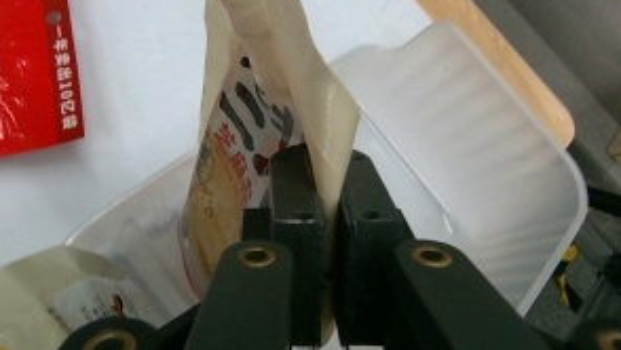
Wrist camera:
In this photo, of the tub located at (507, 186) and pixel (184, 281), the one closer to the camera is pixel (184, 281).
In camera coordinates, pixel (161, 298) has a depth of 0.224 metres.
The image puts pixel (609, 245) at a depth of 1.260 metres.
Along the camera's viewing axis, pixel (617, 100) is 1.512 metres out.
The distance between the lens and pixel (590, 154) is 1.373 metres.
